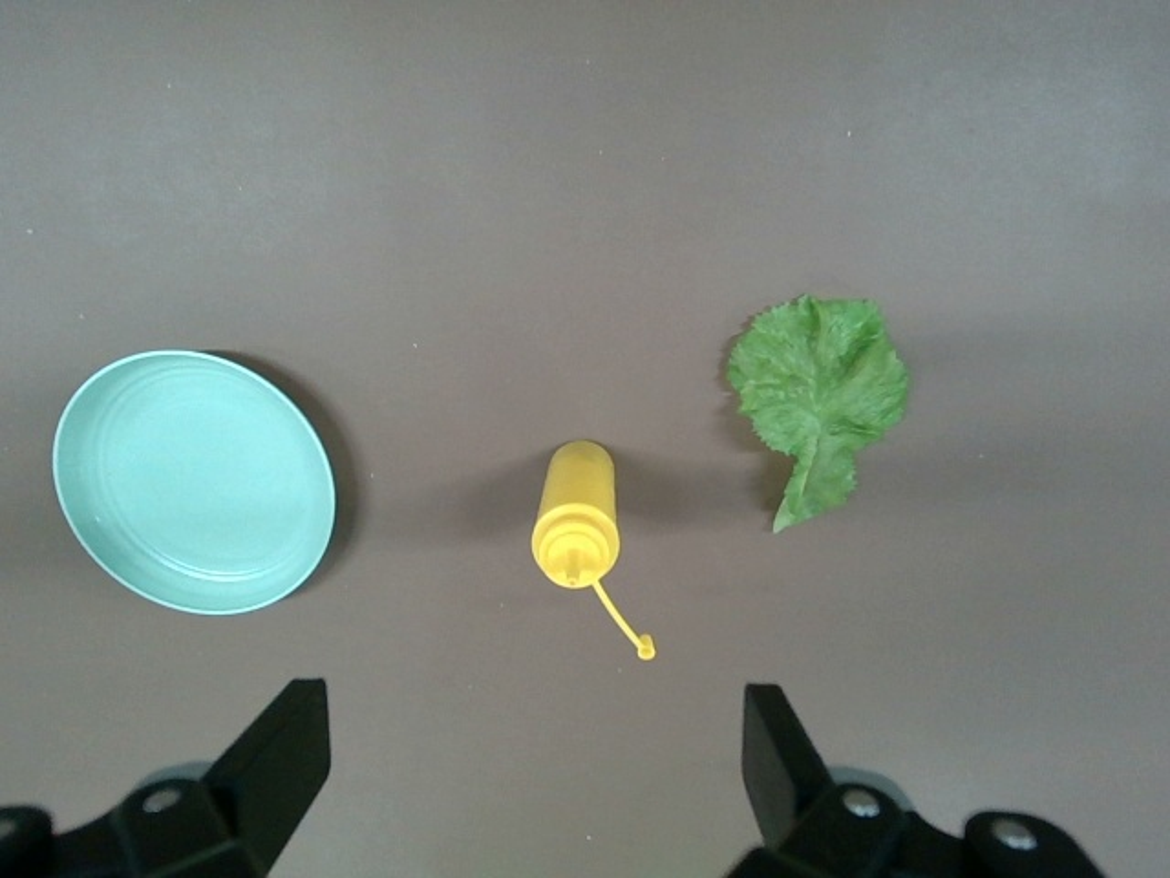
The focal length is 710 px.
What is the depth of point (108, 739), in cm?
58.9
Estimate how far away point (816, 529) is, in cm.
52.3
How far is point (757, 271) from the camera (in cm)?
47.1
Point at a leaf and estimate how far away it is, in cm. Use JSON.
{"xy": [818, 375], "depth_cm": 48.1}
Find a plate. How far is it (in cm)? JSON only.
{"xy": [192, 474], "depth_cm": 51.3}
